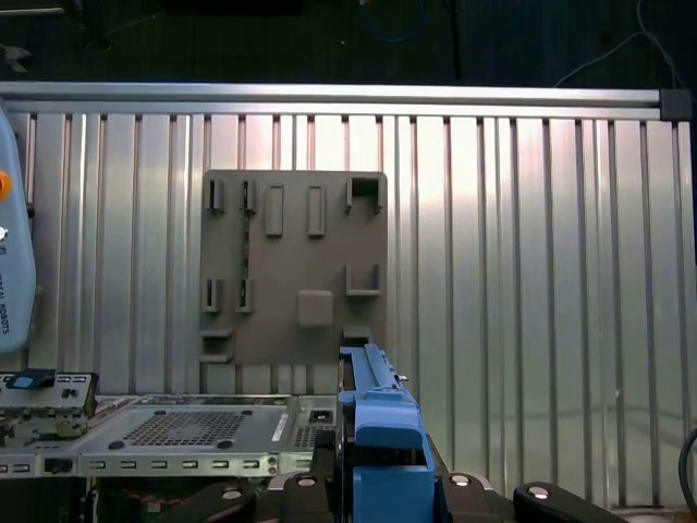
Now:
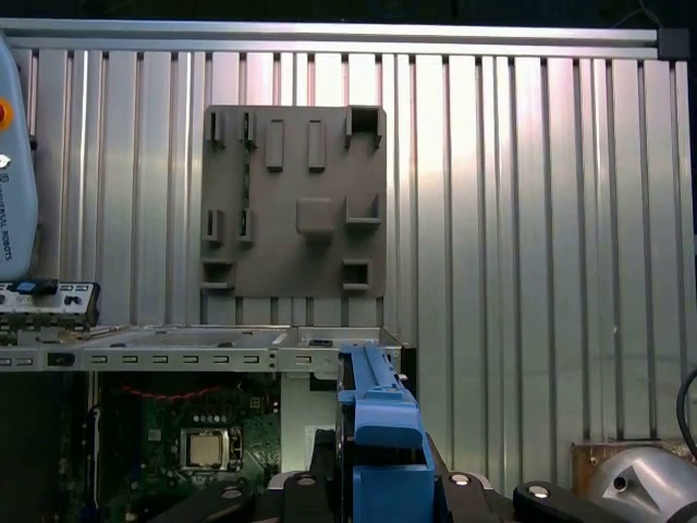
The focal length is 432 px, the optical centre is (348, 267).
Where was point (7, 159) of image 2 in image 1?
[4, 231]
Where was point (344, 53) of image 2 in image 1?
[344, 115]
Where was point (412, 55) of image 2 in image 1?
[413, 116]
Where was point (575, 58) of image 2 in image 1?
[577, 119]
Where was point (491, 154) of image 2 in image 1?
[493, 218]
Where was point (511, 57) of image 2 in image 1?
[513, 118]
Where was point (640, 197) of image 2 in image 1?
[643, 260]
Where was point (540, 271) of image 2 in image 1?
[542, 336]
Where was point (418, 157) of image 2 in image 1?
[419, 221]
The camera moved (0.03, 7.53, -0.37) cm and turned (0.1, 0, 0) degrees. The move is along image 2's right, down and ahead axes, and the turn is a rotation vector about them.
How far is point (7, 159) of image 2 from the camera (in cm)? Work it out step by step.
Same point in image 1: (4, 231)
Lens distortion: small
Corrected for the turn = (4, 231) rotated by (-0.1, 0, 0) degrees = (4, 232)
Disparity in y = 232 - 159 = 73 px
Pixels from centre = 232 - 267 = -35 px
Depth = (focal length × move down - pixels from centre × move ahead) / disparity = (432 × 7.53 - (-35) × (-0.37)) / 73 = (3252.96 - 12.95) / 73 = 3240.01 / 73 = 44.4 cm
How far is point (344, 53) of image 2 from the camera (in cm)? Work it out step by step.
Same point in image 1: (344, 115)
Lens distortion: small
Corrected for the turn = (344, 115) rotated by (-0.1, 0, 0) degrees = (344, 116)
Disparity in y = 116 - 53 = 63 px
Pixels from centre = 116 - 267 = -151 px
Depth = (focal length × move down - pixels from centre × move ahead) / disparity = (432 × 7.53 - (-151) × (-0.37)) / 63 = (3252.96 - 55.87) / 63 = 3197.09 / 63 = 50.7 cm
